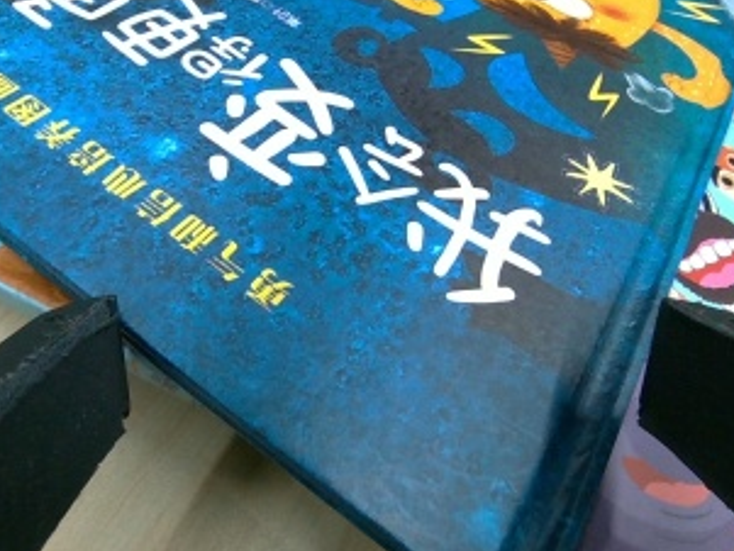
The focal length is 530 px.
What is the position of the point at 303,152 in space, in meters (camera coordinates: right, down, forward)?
(-0.015, -0.029, 0.124)

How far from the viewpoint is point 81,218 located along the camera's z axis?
98mm

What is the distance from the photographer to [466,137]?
0.463ft

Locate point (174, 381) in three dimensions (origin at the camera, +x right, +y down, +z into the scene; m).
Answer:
(-0.033, 0.018, 0.088)

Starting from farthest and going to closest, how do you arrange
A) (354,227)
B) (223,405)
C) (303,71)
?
(303,71) > (354,227) > (223,405)

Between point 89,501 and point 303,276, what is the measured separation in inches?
2.81

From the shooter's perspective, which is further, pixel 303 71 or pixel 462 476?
pixel 303 71

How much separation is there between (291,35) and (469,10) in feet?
0.212

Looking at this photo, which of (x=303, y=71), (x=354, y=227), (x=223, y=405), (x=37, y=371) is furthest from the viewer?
(x=303, y=71)

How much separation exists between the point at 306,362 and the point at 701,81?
170 millimetres

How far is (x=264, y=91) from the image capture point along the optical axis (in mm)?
136

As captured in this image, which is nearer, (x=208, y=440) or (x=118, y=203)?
(x=118, y=203)

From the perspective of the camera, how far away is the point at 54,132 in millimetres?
110

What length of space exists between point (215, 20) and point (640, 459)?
0.504ft

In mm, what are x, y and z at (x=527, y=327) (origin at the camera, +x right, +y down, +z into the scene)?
(31, 10, 103)

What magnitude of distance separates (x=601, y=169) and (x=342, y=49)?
0.264 feet

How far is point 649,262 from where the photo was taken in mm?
120

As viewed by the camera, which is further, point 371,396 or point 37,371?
point 371,396

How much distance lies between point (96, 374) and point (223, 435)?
0.193ft

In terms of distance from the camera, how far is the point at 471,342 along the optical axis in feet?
0.327

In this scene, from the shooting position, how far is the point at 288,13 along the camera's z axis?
0.163 metres

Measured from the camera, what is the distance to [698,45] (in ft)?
0.634

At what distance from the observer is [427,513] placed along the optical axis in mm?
82
